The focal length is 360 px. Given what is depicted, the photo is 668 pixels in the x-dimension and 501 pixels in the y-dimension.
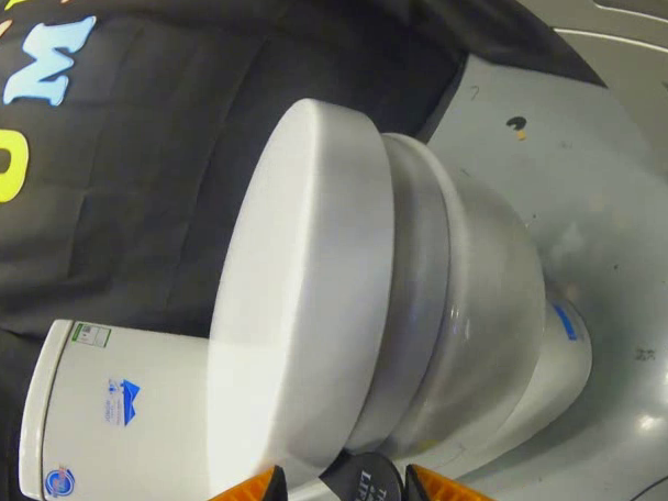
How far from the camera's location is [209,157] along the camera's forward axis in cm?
94.7

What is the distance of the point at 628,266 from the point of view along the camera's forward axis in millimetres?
394

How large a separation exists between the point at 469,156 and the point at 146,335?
0.791m

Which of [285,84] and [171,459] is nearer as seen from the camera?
[171,459]

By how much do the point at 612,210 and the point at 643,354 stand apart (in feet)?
0.850

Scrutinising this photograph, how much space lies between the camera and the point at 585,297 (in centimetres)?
44.2

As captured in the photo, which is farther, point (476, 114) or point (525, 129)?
point (476, 114)

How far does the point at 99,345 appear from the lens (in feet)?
1.519

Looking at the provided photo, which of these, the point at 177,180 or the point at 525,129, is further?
the point at 177,180

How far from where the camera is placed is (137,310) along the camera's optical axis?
3.509 feet

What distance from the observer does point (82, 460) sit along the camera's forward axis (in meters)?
0.299

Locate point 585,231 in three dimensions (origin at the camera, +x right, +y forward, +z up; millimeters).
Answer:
(397, 479, 58)

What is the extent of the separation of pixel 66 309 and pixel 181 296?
45.2cm

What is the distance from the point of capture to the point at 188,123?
888 mm

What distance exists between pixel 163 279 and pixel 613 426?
119.5 centimetres

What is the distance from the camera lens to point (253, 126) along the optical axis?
93.5 centimetres

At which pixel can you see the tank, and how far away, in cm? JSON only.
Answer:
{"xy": [119, 423], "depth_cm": 37.0}

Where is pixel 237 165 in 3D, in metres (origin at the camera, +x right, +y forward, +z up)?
(-0.268, 0.976, 0.285)
